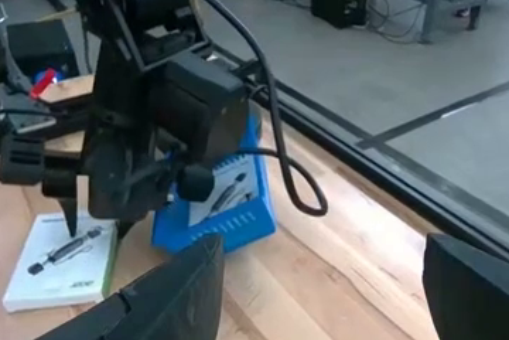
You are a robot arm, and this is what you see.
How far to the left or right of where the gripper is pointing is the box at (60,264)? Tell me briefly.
Around 22.4 cm to the left.

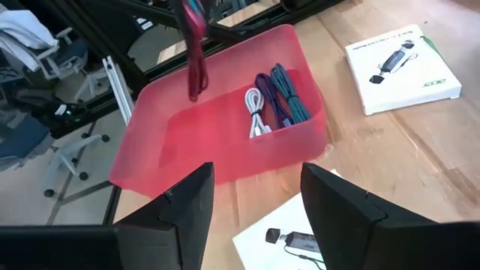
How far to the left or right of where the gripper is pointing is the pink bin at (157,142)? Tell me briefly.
Around 13.7 cm to the left.

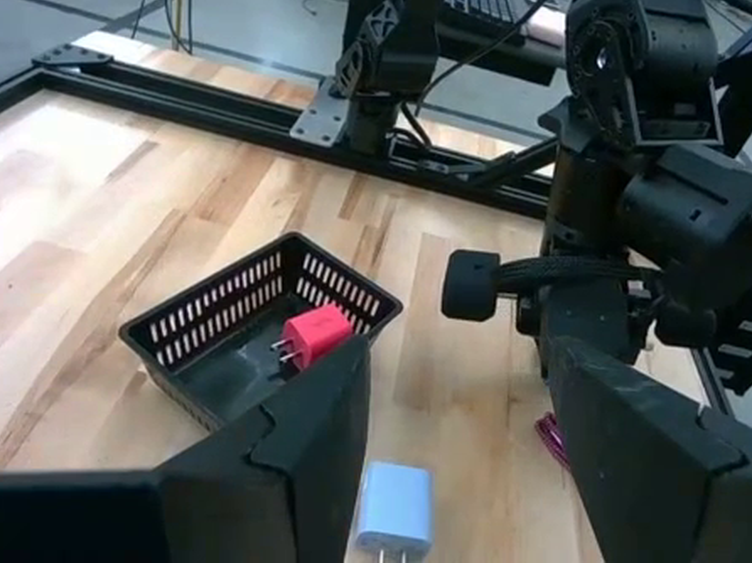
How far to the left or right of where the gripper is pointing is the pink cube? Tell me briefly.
Around 8.0 cm to the left.

